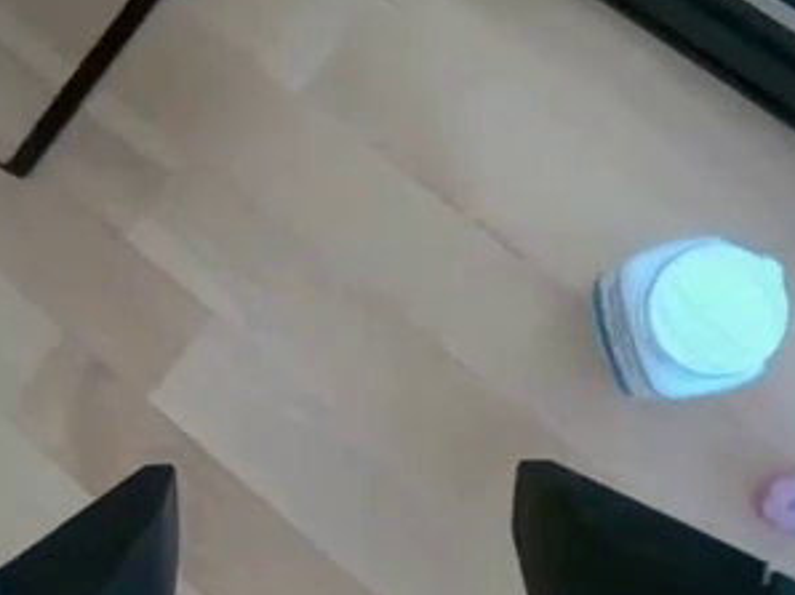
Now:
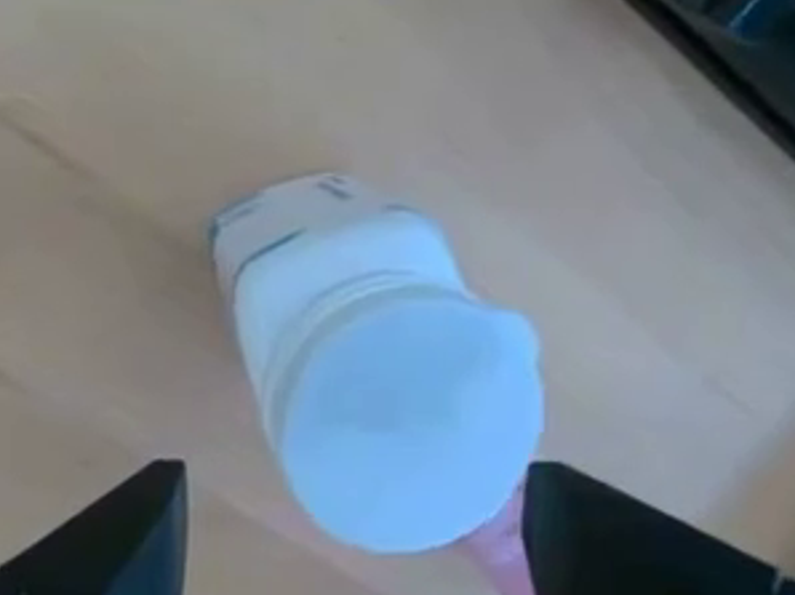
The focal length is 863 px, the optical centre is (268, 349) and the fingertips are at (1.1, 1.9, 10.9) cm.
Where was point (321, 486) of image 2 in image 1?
[671, 335]
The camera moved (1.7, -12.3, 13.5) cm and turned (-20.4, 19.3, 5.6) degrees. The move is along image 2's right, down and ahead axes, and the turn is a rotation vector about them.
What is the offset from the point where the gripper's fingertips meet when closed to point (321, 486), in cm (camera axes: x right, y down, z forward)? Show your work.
In image 1: (671, 335)
Lens distortion: small
Without the rotation = (671, 335) rotated by (20.4, -19.3, -5.6) degrees = (351, 1)
Disparity in y = 1 - 486 = -485 px
Pixels from centre = 1 - 349 = -348 px
Depth = (focal length * move down - pixels from centre * move ahead) / disparity = (863 * (-12.3) - (-348) * 13.5) / (-485) = (-10614.9 - (-4698)) / (-485) = -5916.9 / (-485) = 12.2 cm
Right of the camera = (x - centre x) * depth / focal length = (321 - 268) * 12.2 / 863 = 0.7 cm
Down from the camera = (y - centre y) * depth / focal length = (486 - 349) * 12.2 / 863 = 1.9 cm
Offset = (right, down, depth) - fingertips = (0.7, 1.9, 12.2) - (1.1, 1.9, 10.9) = (-0.4, 0.0, 1.3) cm
Between the fingers? maybe
